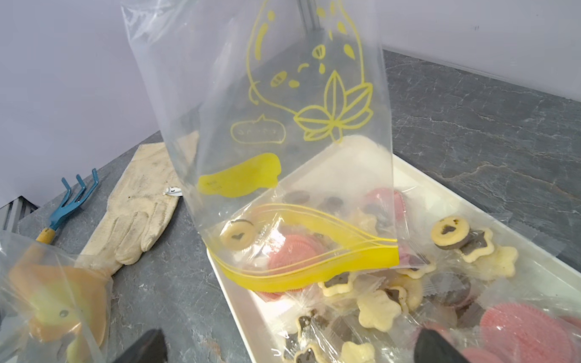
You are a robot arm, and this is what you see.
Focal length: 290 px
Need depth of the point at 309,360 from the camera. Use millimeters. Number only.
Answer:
212
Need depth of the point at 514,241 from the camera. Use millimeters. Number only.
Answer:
223
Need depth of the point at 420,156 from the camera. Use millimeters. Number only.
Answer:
340
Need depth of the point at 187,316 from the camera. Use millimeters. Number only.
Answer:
295
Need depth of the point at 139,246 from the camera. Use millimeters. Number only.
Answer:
368
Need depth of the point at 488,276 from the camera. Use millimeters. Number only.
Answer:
210
